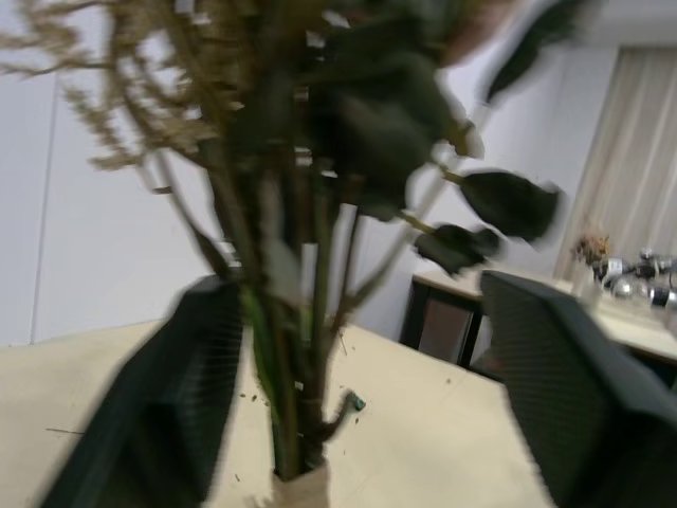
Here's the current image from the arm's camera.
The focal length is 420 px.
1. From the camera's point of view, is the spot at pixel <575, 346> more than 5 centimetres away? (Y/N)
Y
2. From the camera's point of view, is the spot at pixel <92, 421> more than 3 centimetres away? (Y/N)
Y
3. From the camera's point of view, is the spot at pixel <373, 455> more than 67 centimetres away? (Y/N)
N
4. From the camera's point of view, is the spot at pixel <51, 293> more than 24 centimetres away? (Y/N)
Y
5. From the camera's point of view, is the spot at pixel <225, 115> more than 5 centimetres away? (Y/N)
Y
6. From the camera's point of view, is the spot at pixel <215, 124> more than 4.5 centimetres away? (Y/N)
Y
